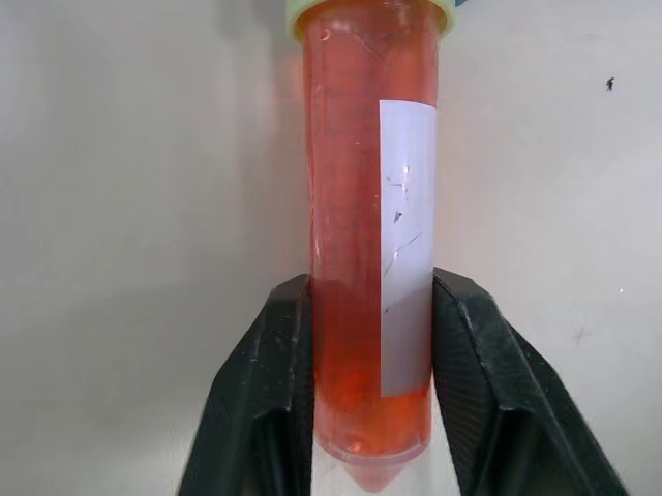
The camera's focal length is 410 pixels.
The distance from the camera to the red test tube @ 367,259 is 8 cm.
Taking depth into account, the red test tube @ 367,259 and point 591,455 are 4 cm apart.
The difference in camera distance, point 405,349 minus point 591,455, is 3 cm.
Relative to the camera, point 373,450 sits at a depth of 9 cm.
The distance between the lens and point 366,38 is 7 cm.
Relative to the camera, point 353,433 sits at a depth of 9 cm.
